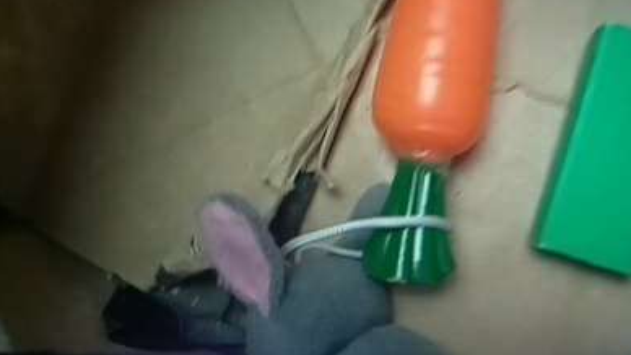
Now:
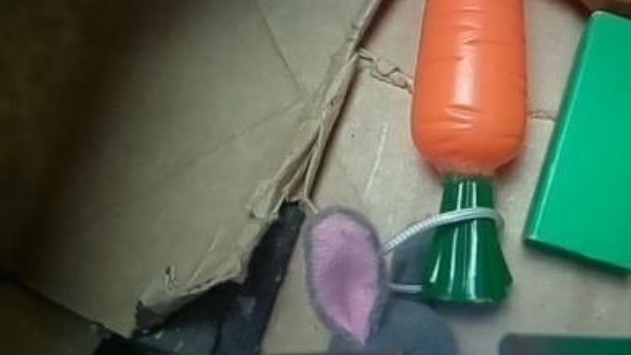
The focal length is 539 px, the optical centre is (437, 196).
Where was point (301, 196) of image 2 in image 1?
[316, 167]
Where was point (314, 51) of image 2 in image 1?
[333, 17]
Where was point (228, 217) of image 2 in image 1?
[243, 181]
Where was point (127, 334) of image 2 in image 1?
[144, 288]
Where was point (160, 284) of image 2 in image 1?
[183, 252]
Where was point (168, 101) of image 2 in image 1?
[182, 58]
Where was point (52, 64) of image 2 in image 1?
[63, 11]
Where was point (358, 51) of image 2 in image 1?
[377, 24]
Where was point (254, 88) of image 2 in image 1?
[270, 52]
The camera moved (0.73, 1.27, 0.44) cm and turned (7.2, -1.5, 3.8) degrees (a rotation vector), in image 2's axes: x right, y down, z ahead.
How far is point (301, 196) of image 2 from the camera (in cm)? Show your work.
Match in image 1: (316, 167)
Lens distortion: small
Without the rotation = (316, 167) rotated by (-7.2, 1.5, -3.8) degrees = (331, 242)
Shift in y = 242 - 196 = 46 px
Pixels from centre = 242 - 196 = 46 px
Depth = (focal length * move down - pixels from centre * move ahead) / shift = (539 * 1.27 - 46 * 0.44) / 46 = (684.53 - 20.24) / 46 = 664.29 / 46 = 14.4 cm
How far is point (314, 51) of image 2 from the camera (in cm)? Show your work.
Match in image 1: (333, 17)
Lens distortion: small
Without the rotation = (333, 17) rotated by (-7.2, 1.5, -3.8) degrees = (342, 97)
Shift in y = 97 - 51 = 46 px
Pixels from centre = 97 - 196 = -99 px
Depth = (focal length * move down - pixels from centre * move ahead) / shift = (539 * 1.27 - (-99) * 0.44) / 46 = (684.53 - (-43.56)) / 46 = 728.09 / 46 = 15.8 cm
